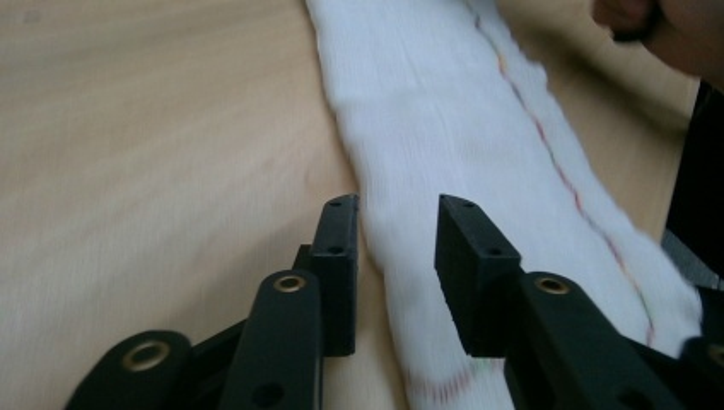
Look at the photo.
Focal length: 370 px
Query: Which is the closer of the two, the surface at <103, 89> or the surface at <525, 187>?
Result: The surface at <103, 89>
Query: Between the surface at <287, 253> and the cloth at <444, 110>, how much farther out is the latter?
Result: 0.060 metres
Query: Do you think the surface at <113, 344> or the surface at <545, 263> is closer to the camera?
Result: The surface at <113, 344>
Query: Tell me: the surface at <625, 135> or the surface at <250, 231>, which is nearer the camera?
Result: The surface at <250, 231>
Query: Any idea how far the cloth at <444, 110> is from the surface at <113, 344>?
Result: 0.158 metres
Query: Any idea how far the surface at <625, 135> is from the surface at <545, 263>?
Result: 0.153 metres
